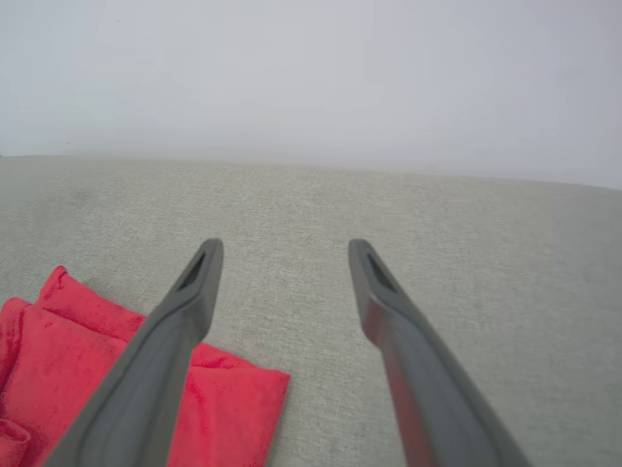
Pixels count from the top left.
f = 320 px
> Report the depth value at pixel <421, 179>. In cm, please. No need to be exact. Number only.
39
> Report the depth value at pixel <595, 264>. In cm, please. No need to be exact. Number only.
29
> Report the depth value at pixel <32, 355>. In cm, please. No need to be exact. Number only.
19
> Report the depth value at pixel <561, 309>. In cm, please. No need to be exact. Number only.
26
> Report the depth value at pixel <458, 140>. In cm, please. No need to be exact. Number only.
52
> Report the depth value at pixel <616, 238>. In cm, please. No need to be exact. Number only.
31
